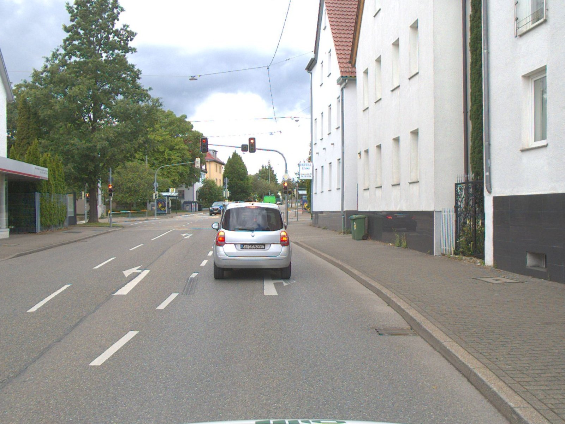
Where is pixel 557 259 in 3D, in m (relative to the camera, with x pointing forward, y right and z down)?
(10.19, 4.85, 0.79)

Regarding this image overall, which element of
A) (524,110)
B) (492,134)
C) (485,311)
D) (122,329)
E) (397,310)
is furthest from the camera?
(492,134)

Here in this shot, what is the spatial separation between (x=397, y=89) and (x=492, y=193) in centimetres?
726

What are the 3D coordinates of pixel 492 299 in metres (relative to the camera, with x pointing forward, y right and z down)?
(8.67, 3.16, 1.25)

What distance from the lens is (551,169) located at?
10.4 metres

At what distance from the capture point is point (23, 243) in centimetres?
2415

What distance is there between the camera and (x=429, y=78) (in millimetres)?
15946

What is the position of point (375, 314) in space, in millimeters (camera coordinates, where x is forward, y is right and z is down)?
(8310, 1352, 1412)

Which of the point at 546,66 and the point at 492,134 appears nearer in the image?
the point at 546,66

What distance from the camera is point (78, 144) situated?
39.0 metres

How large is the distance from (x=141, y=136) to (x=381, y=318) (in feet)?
122

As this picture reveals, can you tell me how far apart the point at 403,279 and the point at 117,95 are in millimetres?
39230

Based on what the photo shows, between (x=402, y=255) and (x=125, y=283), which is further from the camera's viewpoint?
(x=402, y=255)

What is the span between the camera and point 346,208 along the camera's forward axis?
89.5ft

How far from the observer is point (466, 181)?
15619mm

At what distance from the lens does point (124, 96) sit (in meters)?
45.9

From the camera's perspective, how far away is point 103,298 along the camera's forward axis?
31.2 ft

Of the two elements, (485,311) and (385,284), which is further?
(385,284)

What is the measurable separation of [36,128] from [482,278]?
131 ft

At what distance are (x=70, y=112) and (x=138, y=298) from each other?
121 feet

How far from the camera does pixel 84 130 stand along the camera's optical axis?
137 feet

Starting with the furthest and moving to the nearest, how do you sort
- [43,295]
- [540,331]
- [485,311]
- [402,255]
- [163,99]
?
[163,99] → [402,255] → [43,295] → [485,311] → [540,331]

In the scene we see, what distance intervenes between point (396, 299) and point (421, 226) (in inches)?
324
